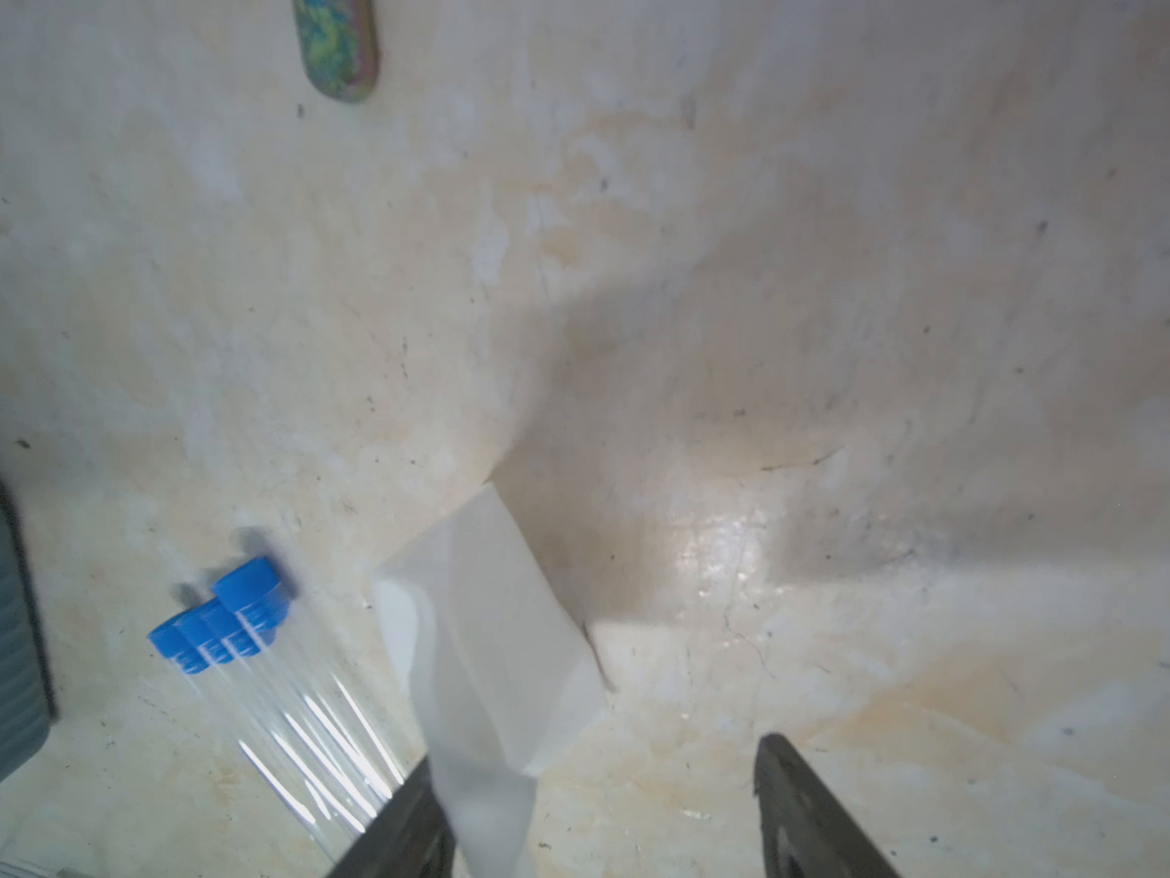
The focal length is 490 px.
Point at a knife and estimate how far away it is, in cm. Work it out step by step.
Location: (338, 44)
Edges: (300, 54), (377, 45)
Size in the image = √((377 − 300)² + (54 − 45)²) = 78 px
True size ≈ 1.5 cm
Depth = focal length × true size ÷ size in the image = 490 × 1.5 ÷ 78 = 9.4 cm
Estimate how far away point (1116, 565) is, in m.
0.09
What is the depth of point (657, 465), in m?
0.11
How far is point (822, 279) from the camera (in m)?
0.09
